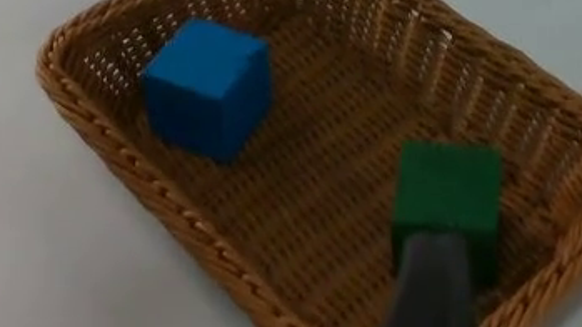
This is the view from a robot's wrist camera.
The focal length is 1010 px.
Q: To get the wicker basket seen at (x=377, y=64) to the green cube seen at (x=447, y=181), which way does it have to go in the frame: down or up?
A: down
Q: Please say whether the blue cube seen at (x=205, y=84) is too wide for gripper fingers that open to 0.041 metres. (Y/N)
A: Y
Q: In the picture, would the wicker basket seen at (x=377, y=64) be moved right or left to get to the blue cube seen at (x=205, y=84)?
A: left
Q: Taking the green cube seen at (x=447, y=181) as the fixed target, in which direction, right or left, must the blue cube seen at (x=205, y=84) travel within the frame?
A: right
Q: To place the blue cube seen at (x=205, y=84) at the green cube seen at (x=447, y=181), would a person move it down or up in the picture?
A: down
